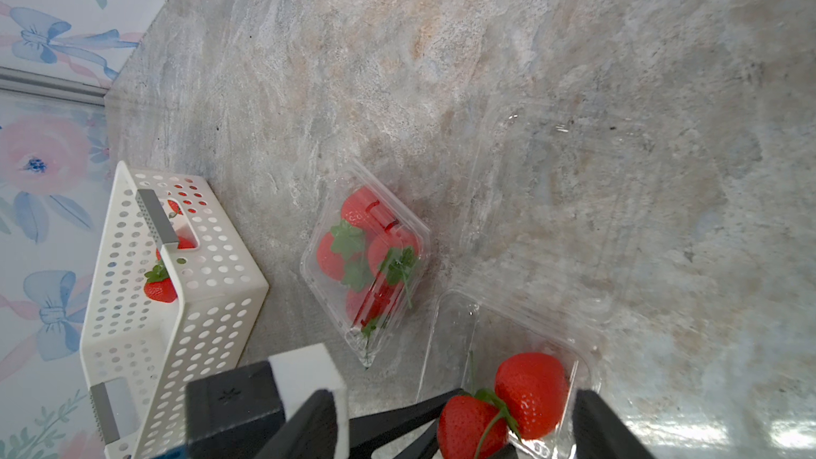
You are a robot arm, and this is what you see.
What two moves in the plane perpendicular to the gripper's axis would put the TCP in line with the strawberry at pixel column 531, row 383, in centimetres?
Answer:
right by 3.7; down by 7.7
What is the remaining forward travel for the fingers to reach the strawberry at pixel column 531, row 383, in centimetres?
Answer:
6.9
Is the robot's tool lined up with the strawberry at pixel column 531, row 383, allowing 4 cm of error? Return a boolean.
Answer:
False
